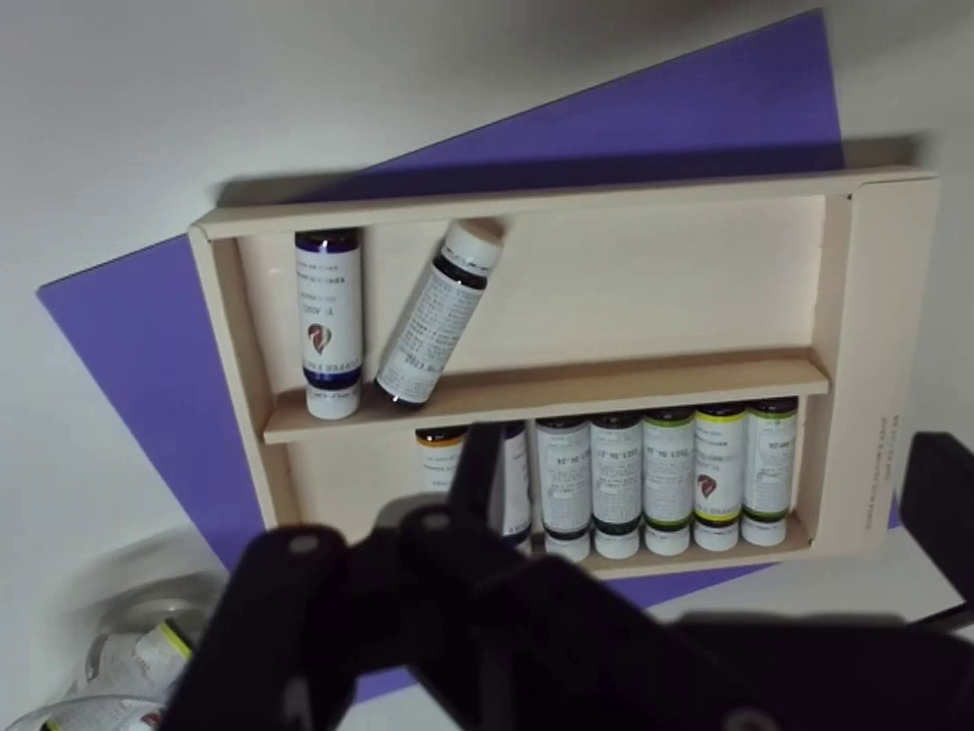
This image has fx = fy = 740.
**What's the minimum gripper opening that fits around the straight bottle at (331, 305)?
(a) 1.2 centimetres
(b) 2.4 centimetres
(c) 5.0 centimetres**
(b)

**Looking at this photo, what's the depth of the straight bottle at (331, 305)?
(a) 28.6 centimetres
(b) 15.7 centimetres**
(a)

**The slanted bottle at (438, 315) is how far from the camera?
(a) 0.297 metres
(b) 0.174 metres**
(a)

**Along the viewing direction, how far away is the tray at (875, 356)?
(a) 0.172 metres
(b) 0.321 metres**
(b)

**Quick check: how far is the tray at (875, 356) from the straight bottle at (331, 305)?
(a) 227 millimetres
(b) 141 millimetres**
(a)

